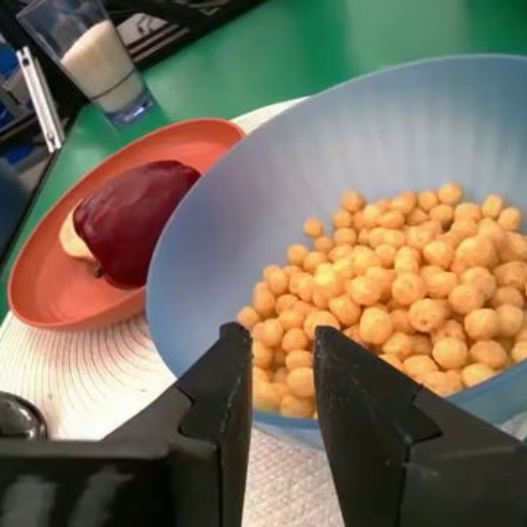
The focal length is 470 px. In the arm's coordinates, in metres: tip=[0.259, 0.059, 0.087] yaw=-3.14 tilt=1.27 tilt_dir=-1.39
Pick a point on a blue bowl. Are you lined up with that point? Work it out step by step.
Blue bowl: at (501, 123)
Where the gripper would land if lowered vertically: (388, 494)
Offset right in the picture ~ 0.089 m
Offset up in the picture ~ 0.111 m
Picture right, in the arm's axes = (cos(yaw), sin(yaw)) = (cos(-3.14), sin(-3.14)) = (-1.000, -0.002)
Picture up, in the arm's axes = (-sin(yaw), cos(yaw)) = (0.002, -1.000)
Move = offset right * picture right + offset up * picture up = 0.089 * (-1.000, -0.002) + 0.111 * (0.002, -1.000) = (-0.089, -0.111) m
New position = tip + move = (0.259, 0.059) + (-0.089, -0.111) = (0.170, -0.052) m
Length of the move = sqrt((-0.089)**2 + (-0.111)**2) = 0.142 m
Lined up (within 0.02 m)? 0.142 >= 0.02, so no
